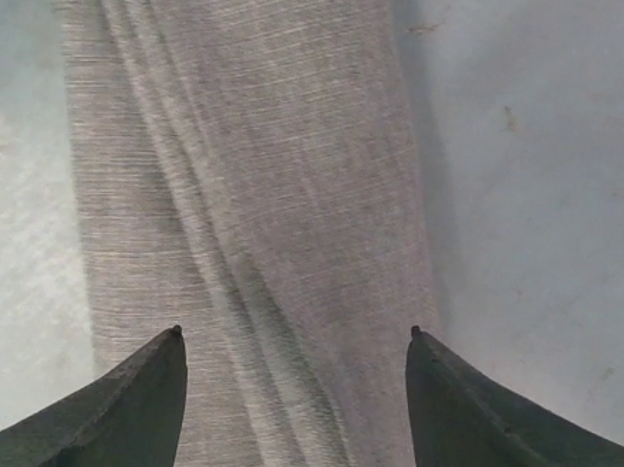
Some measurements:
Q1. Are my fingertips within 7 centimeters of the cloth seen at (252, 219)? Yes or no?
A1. Yes.

